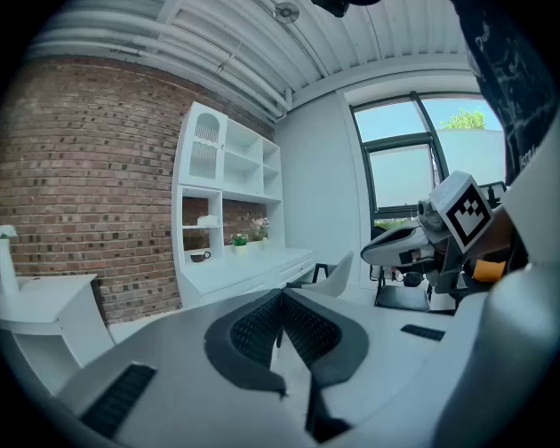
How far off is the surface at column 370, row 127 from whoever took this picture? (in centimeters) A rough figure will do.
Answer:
122cm
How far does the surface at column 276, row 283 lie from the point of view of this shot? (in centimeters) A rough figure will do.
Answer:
76cm
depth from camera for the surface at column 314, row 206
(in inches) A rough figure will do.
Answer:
57in
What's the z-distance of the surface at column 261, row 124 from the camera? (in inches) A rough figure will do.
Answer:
65in
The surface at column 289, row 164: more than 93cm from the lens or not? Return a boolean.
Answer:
True
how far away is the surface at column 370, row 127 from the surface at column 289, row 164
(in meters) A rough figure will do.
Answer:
1.11m
